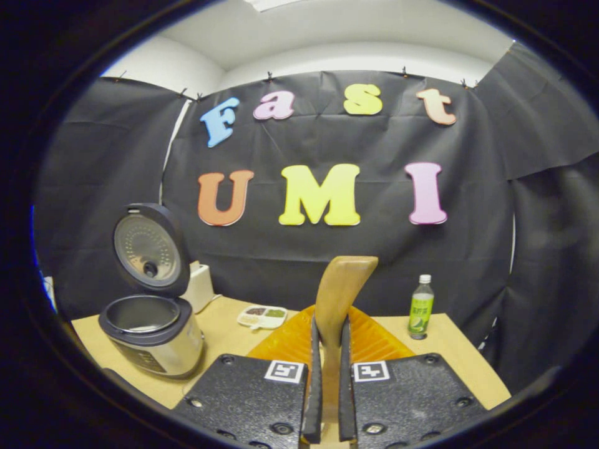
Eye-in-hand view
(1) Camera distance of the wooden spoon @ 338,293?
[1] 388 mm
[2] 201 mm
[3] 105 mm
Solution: 3
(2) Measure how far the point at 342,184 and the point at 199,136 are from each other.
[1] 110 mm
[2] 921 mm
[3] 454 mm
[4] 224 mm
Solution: 2
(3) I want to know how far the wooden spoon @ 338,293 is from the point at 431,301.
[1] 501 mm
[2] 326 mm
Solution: 1
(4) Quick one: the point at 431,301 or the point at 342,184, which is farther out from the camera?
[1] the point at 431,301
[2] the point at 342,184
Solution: 2
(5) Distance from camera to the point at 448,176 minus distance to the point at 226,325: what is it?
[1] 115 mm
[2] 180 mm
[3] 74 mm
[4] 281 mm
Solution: 1
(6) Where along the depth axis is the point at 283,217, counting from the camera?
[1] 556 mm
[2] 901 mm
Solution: 2
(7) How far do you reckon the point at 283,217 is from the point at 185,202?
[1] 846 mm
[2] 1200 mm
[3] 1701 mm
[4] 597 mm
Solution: 4
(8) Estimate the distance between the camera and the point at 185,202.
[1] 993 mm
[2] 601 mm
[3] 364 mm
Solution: 1
